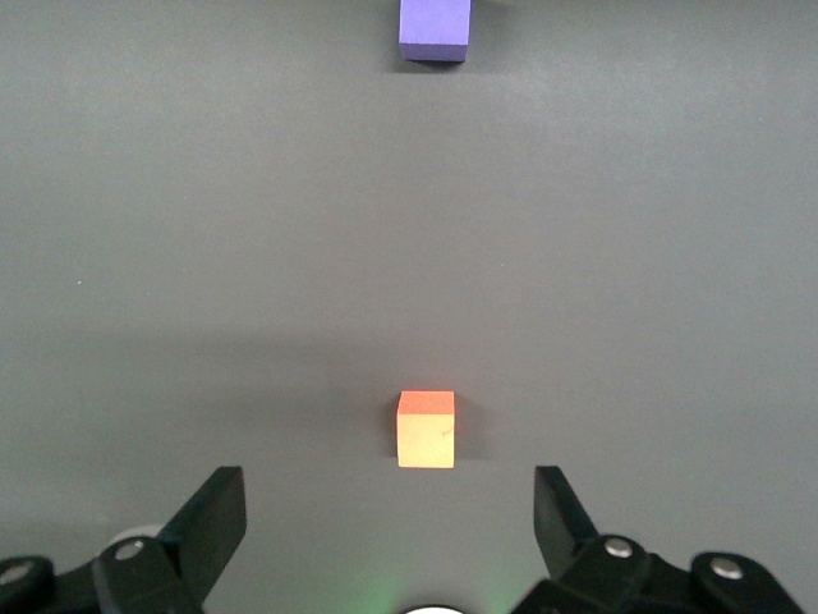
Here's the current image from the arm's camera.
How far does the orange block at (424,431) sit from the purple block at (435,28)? 38.9 cm.
